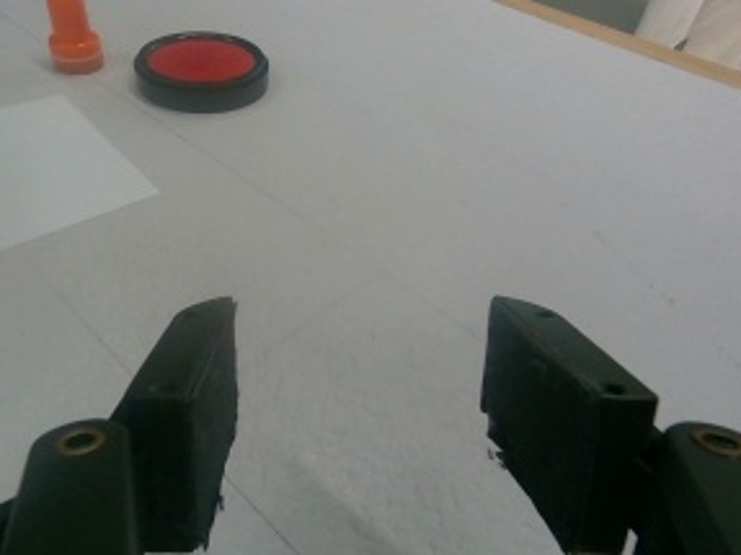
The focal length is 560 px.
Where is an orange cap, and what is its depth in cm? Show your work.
Position in the image: (73, 42)
Edge pixels: (49, 38), (96, 35)
Size in the image = √((96 - 49)² + (38 - 35)²) = 47 px
Actual size ≈ 2.3 cm
Depth = focal length × actual size / size in the image = 560 × 2.3 / 47 = 27.4 cm
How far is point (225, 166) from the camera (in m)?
0.245
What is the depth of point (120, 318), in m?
0.181
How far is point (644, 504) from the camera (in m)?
0.068
